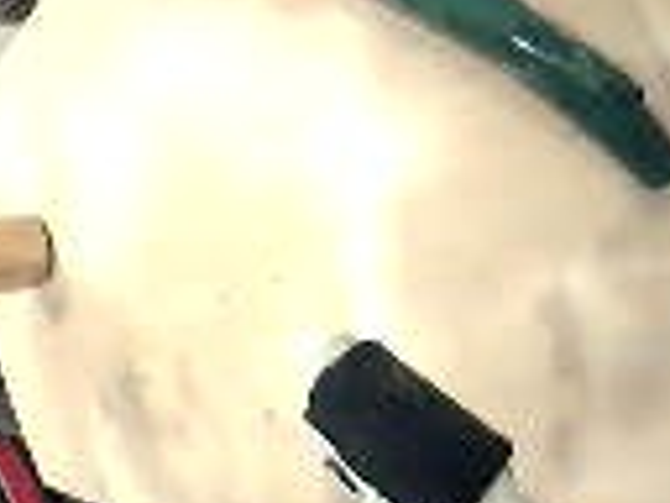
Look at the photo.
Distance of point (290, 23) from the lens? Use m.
Somewhere near 0.282 m.
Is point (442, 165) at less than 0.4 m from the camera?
yes
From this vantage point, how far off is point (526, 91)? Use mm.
It's about 232 mm away.
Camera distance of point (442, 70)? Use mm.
Roughly 249 mm from the viewpoint.
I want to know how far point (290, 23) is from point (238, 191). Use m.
Somewhere around 0.140 m.
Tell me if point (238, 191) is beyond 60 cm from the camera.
no
